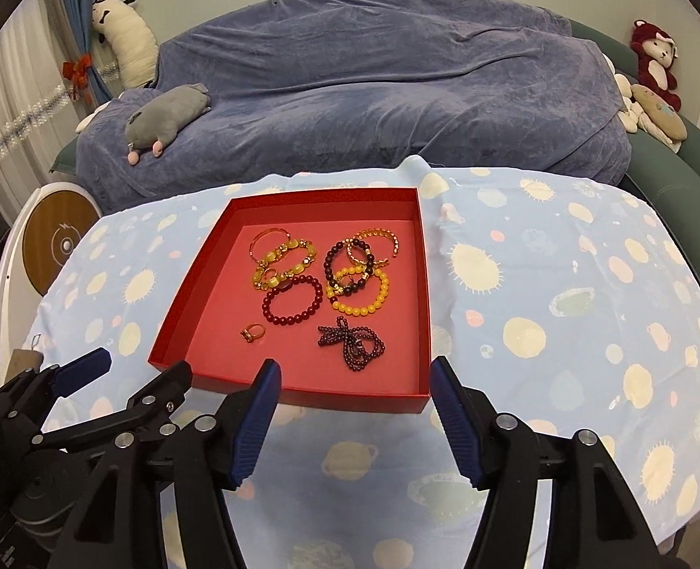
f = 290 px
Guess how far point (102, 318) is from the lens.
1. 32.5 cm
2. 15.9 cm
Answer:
1
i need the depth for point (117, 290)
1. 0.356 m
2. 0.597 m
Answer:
1
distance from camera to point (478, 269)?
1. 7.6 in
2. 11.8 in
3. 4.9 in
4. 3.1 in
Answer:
2
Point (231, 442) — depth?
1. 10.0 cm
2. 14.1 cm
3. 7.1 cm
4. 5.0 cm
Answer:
3
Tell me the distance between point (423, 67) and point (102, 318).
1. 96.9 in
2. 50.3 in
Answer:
2
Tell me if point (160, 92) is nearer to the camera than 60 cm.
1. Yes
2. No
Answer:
2
